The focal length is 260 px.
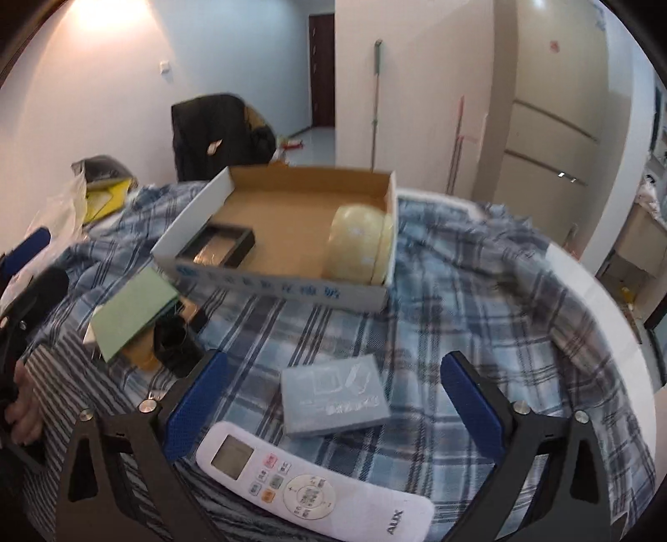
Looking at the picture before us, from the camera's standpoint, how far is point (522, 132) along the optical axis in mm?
740

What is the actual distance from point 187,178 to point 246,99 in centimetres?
157.5

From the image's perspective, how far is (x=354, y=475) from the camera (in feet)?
0.401

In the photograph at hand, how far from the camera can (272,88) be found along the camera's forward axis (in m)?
2.513

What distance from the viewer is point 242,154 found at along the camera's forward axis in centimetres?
125.9

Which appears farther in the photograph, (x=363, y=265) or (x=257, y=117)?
(x=257, y=117)

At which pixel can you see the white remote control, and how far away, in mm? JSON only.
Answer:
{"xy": [315, 486], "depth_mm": 106}

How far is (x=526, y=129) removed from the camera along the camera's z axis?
71.9 centimetres

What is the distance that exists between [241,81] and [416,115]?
1961 millimetres

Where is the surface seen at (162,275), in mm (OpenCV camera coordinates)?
(-197, -3, 250)

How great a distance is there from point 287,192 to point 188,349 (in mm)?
258

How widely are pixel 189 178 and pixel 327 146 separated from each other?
213.0 centimetres

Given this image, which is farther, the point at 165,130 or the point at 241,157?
the point at 165,130

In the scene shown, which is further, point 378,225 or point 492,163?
point 492,163

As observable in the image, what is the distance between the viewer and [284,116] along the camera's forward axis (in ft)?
9.893

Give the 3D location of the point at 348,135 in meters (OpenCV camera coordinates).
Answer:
(0.101, -0.914, 1.462)

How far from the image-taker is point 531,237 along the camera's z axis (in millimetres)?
248

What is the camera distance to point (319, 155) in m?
2.700
